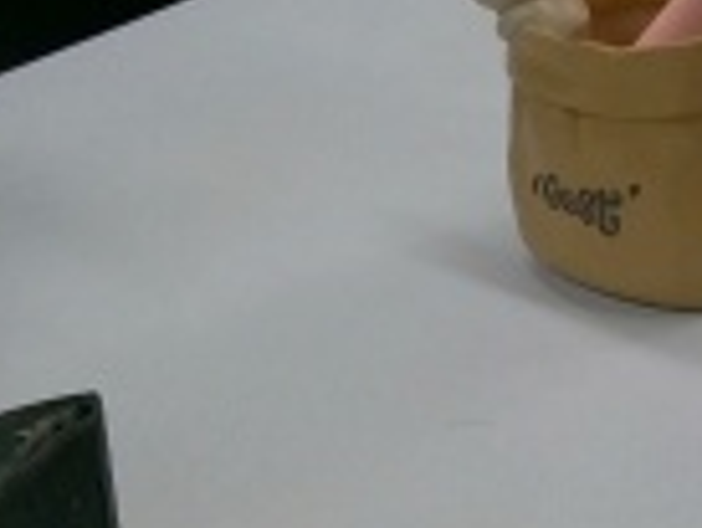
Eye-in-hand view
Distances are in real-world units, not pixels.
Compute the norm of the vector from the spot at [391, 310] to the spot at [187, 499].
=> Approximately 87 mm.
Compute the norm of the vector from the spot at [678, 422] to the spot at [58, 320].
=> Approximately 213 mm.
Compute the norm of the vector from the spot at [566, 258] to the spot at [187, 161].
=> Approximately 213 mm.
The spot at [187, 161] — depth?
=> Looks like 477 mm.
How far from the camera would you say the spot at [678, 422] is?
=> The depth is 257 mm.
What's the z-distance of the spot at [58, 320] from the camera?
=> Maybe 384 mm.
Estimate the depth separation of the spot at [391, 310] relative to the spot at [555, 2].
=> The spot at [391, 310] is 52 mm farther back.
